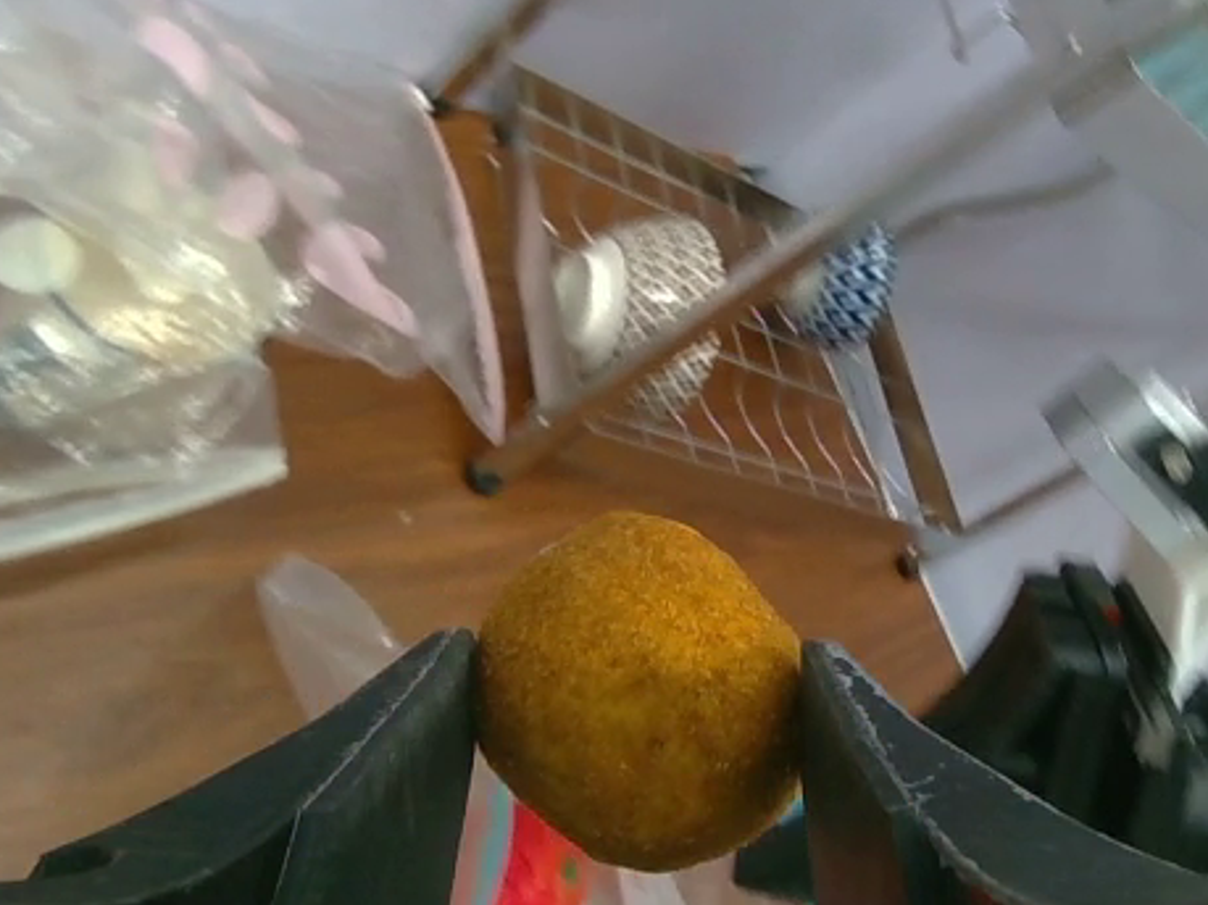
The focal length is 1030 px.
1. Any idea how wide the orange fruit is in inches?
approx. 1.9 inches
